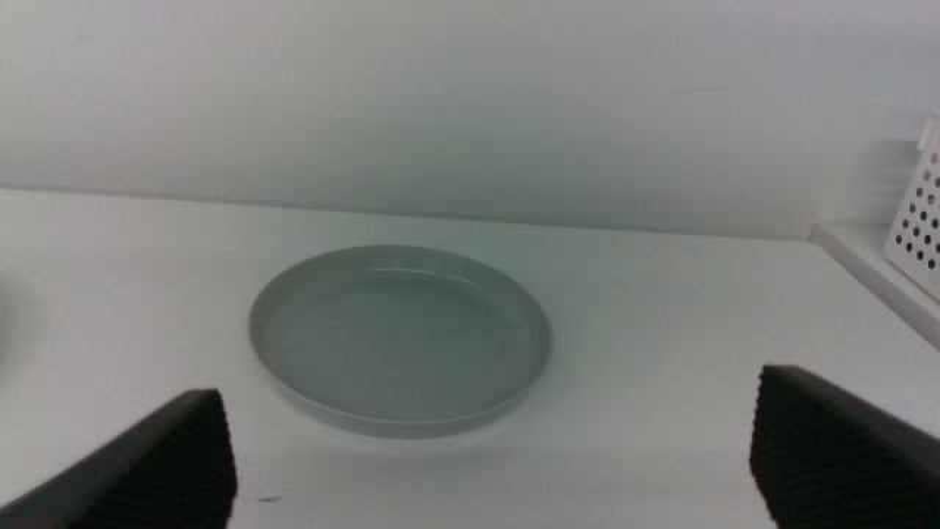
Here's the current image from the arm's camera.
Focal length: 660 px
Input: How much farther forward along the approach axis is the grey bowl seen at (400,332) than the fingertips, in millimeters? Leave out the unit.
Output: 291
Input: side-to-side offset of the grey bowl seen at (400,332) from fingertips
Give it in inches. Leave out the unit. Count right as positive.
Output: -2.0
